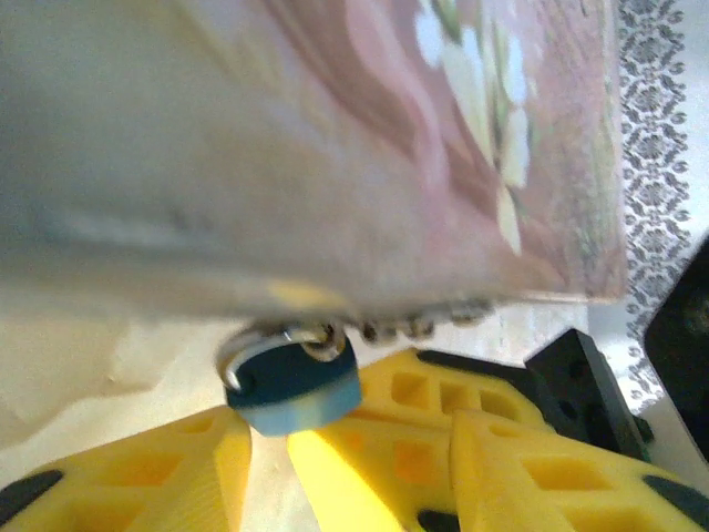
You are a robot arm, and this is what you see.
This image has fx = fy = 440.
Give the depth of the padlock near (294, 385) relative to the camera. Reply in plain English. Its depth is about 8.5 cm.
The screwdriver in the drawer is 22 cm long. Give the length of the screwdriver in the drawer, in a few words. 22 cm
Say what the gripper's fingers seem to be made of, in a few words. Plastic
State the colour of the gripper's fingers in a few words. Bright yellow
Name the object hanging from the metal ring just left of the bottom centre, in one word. Padlock
